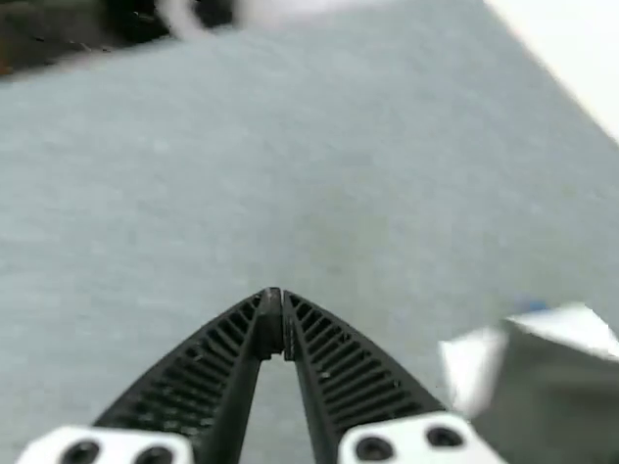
**Determine the distance from the spot at (328, 343) to the spot at (342, 116).
(a) 30.6 inches
(b) 7.2 inches
(c) 14.9 inches
(d) 3.5 inches**
(c) 14.9 inches

**Tell me the distance from the viewpoint to the spot at (342, 116).
(a) 31.6 inches
(b) 17.8 inches**
(b) 17.8 inches

**how far the spot at (119, 113) from the spot at (499, 218)
(a) 14.6 inches
(b) 31.7 inches**
(a) 14.6 inches

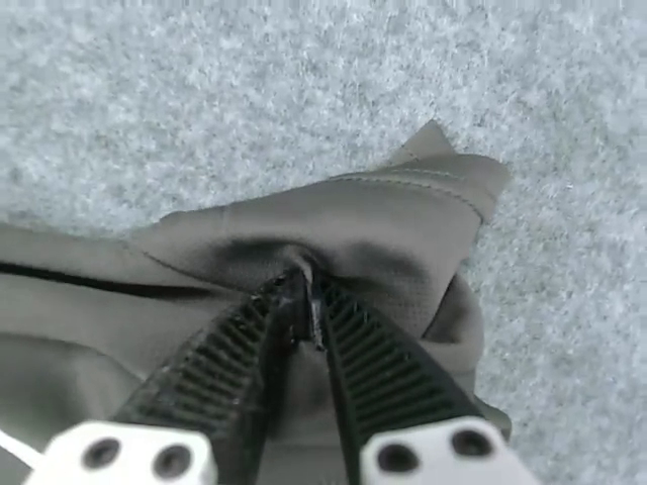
**Determine the distance from the spot at (258, 349) to the spot at (579, 439).
(a) 9.0 inches
(b) 16.0 inches
(c) 5.1 inches
(d) 28.2 inches**
(c) 5.1 inches

**Tell me the distance from the viewpoint to the spot at (286, 80).
(a) 5.3 inches
(b) 1.3 inches
(c) 2.6 inches**
(a) 5.3 inches

**how far the spot at (205, 397) from the spot at (286, 80)
(a) 9.0 inches
(b) 3.6 inches
(c) 5.7 inches
(d) 14.3 inches**
(b) 3.6 inches

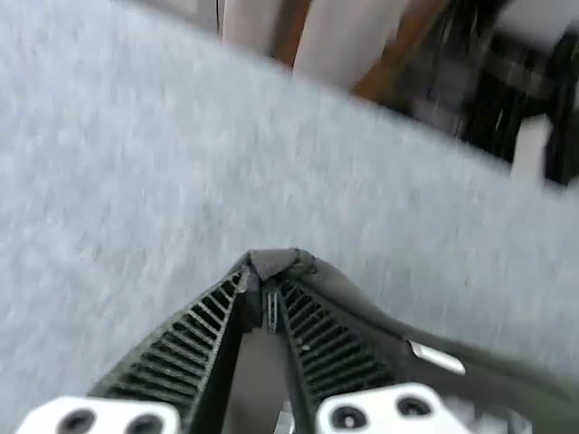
**Determine the distance from the spot at (341, 227) to the spot at (217, 123).
(a) 56.9 inches
(b) 26.1 inches
(c) 5.5 inches
(d) 12.0 inches**
(c) 5.5 inches

**Tell me the distance from the viewpoint to the spot at (238, 233).
(a) 12.9 inches
(b) 23.8 inches
(c) 44.0 inches**
(a) 12.9 inches

**how far the spot at (46, 215) from the spot at (90, 279)
(a) 0.3 inches
(b) 0.6 inches
(c) 1.2 inches
(d) 2.4 inches**
(d) 2.4 inches

